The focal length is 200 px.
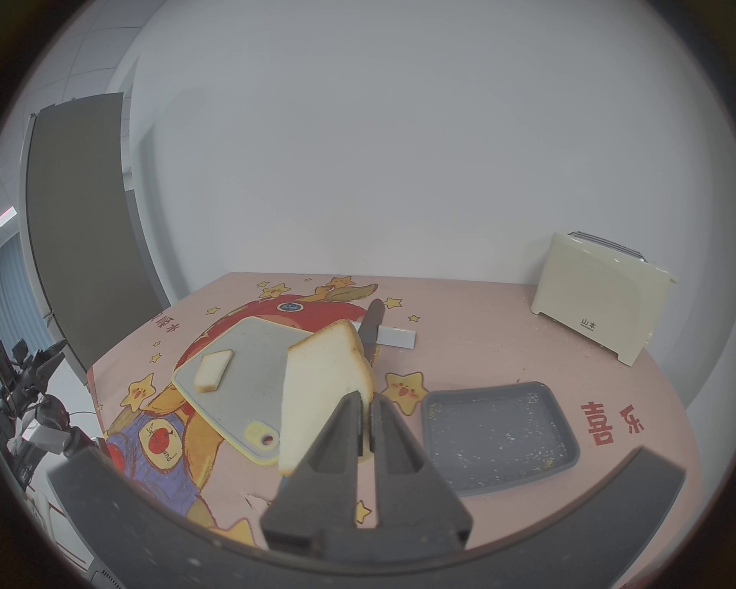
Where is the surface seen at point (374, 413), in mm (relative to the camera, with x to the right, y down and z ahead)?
(3, 47, 72)

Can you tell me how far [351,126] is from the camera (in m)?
0.368

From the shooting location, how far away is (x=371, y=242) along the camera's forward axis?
486 millimetres

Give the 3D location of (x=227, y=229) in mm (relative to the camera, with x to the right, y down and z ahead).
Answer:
(-491, -230, 593)

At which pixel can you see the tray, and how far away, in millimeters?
(497, 438), 147 millimeters

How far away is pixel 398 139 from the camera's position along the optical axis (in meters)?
0.360

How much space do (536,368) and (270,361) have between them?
38.0cm

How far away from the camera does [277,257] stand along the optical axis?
1.920 feet

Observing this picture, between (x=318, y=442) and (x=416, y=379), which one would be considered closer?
(x=318, y=442)

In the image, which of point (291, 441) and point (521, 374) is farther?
point (521, 374)

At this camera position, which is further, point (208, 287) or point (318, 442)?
point (208, 287)

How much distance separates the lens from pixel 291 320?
366 millimetres

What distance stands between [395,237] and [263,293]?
36.5 cm

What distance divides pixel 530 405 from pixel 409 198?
431 millimetres

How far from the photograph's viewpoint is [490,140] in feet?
1.011

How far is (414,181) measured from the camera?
0.395 metres

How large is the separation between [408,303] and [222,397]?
350 millimetres

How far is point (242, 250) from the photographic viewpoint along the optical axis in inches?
24.23
